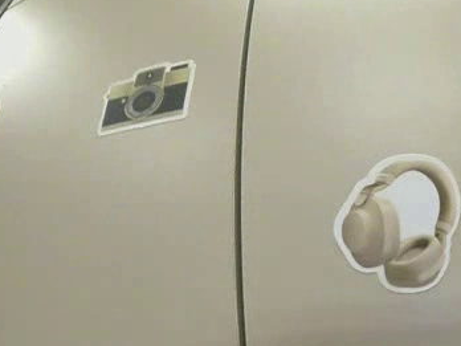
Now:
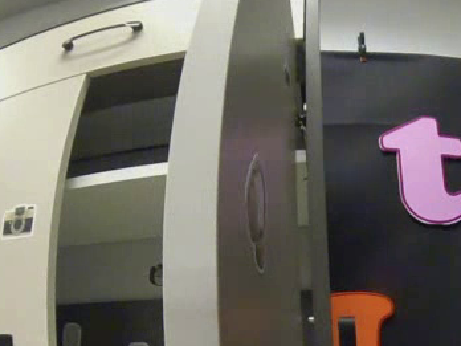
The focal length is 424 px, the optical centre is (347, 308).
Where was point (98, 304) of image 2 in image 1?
hidden
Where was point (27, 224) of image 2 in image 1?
[172, 97]
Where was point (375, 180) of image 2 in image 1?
out of view
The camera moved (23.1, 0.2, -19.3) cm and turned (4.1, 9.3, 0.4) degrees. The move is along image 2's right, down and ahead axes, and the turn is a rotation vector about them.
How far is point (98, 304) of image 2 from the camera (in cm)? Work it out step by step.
Match in image 1: hidden, so can't triangulate
Depth ≈ 66.7 cm
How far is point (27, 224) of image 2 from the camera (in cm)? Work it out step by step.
Match in image 1: (172, 97)
Lens distortion: too large to triangulate
Depth ≈ 34.8 cm
